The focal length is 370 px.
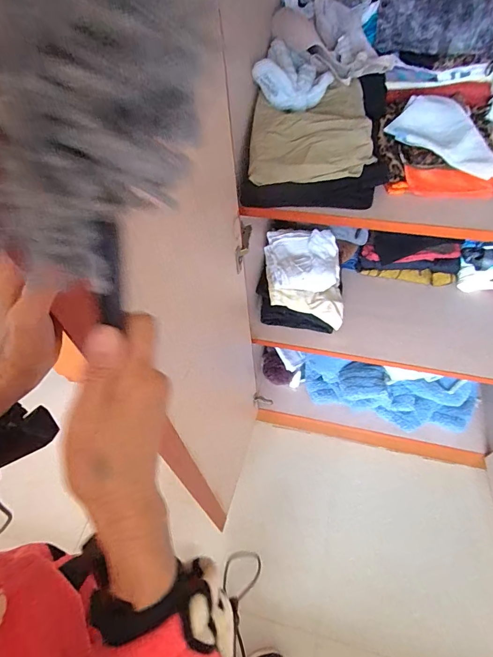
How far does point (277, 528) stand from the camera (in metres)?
1.401

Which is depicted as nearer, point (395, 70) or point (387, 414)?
point (395, 70)

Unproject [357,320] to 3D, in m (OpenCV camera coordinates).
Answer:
(0.319, -0.024, 1.052)

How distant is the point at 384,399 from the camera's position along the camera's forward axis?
50.69 inches

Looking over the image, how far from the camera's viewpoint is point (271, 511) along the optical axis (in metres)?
1.423

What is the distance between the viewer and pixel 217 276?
87.3 centimetres

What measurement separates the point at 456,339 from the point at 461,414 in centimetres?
44.9

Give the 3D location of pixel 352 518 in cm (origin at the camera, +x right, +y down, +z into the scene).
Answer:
(39.3, 70.4, 135.8)

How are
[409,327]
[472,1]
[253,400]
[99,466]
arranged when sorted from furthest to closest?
[253,400]
[409,327]
[472,1]
[99,466]

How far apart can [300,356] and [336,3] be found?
3.224ft

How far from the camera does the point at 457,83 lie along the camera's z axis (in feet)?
2.663

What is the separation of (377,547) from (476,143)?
1.287m

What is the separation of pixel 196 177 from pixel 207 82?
0.459 feet

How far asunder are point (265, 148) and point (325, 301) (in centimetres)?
45.7

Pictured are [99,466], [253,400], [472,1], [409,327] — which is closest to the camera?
[99,466]

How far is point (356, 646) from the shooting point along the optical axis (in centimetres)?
118.1

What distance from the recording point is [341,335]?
3.423ft

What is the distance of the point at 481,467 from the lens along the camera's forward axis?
4.342ft

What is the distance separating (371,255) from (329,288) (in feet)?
0.631

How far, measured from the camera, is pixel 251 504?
1439mm

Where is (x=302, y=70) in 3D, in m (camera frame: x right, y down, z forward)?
(0.111, -0.511, 0.724)

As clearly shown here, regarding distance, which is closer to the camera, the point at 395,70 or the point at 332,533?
the point at 395,70
